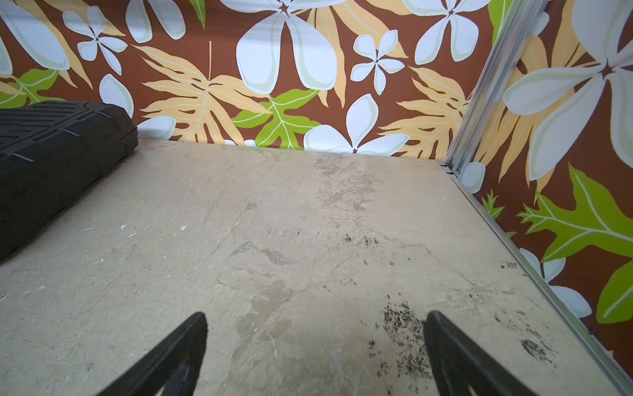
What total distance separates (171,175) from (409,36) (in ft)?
1.52

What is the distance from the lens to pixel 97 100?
1.509ft

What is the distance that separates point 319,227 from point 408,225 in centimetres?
12.4

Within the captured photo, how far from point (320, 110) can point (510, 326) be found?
415 mm

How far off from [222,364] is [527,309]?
0.29 meters

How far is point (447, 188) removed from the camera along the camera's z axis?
0.38 m

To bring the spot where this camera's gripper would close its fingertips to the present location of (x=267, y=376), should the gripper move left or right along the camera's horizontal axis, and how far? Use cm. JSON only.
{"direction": "left", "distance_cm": 3.6}

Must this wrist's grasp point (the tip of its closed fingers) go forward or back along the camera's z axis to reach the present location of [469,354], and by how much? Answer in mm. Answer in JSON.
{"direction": "back", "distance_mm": 25}

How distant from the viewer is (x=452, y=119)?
46.4 cm

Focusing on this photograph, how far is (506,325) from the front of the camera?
20.8 centimetres

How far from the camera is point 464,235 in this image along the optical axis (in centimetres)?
29.6

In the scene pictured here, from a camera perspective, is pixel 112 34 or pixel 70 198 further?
pixel 112 34

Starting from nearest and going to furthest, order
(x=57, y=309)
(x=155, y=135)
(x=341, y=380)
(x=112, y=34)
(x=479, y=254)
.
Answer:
(x=341, y=380)
(x=57, y=309)
(x=479, y=254)
(x=112, y=34)
(x=155, y=135)

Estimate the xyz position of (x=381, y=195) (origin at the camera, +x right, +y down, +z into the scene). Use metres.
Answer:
(0.108, -0.003, 0.357)

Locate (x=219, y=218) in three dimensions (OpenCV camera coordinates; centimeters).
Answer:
(-12.6, 2.6, 29.5)

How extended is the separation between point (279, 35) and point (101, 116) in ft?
1.02

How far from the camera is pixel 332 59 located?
412mm

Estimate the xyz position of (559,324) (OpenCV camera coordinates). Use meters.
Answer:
(0.234, 0.112, 0.211)

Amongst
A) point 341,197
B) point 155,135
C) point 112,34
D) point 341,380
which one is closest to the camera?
point 341,380

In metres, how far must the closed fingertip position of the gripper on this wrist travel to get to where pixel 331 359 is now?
0.11

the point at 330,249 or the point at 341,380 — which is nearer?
the point at 341,380

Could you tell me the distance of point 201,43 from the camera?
40.1cm

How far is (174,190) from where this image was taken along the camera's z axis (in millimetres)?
334

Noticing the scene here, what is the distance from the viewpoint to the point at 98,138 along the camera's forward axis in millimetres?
327

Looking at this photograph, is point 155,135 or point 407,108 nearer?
point 407,108

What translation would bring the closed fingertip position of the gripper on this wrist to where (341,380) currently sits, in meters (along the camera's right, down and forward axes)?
(0.020, 0.079, 0.074)

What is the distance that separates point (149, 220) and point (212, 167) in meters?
0.14
